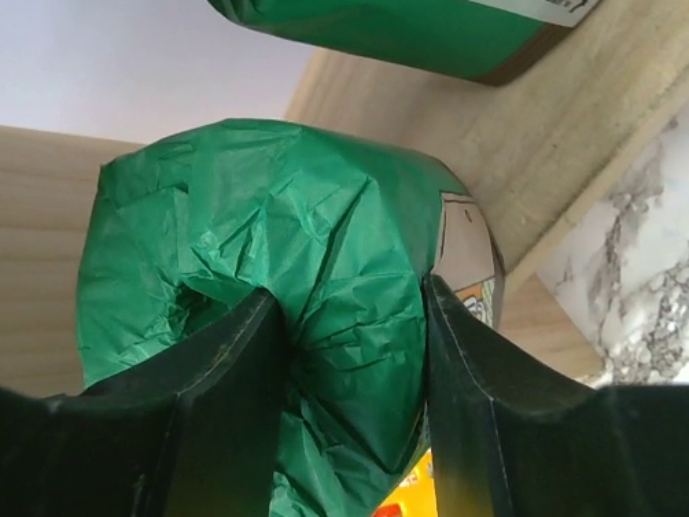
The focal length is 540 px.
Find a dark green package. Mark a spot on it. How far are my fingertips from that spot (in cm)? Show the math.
Where the fingertips would meet: pixel (356, 284), depth ≈ 14.9 cm
Dark green package: pixel (331, 222), depth ≈ 11.9 cm
Ahead = object depth - fingertip depth = 11.9 - 14.9 = -3.0 cm
Right of the fingertips ≈ -0.4 cm
Down from the fingertips ≈ -1.7 cm
Distance = √(ahead² + right² + down²) = √((-3.0)² + (-0.4)² + (-1.7)²) = 3.5 cm
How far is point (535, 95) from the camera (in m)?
0.203
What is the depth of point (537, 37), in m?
0.184
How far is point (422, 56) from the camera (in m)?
0.184
